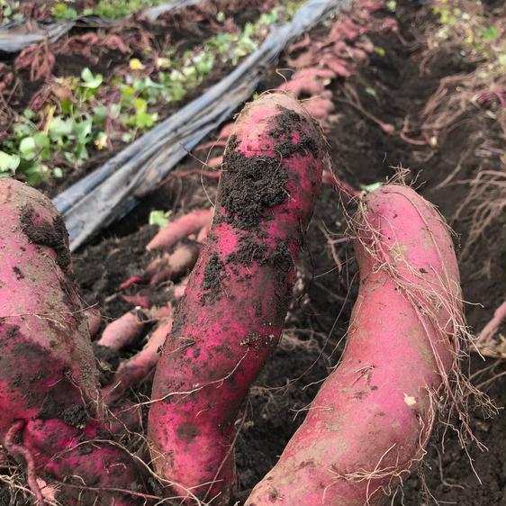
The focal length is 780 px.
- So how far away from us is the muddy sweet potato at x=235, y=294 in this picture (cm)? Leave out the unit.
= 42.8
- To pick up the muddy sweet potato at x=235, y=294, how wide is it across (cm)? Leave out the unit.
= 5.7
